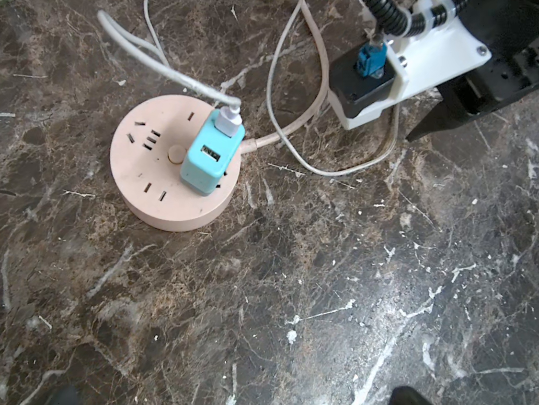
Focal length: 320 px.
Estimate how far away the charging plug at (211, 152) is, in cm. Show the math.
True size ≈ 2.6 cm
Edge pixels: (193, 142), (229, 163)
Apparent size = √((229 − 193)² + (163 − 142)²) = 42 px
Distance from the camera = focal length × true size ÷ apparent size = 320 × 2.6 ÷ 42 = 19.8 cm
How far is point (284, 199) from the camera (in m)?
0.285
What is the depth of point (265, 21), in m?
0.333
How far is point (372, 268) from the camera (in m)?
0.279
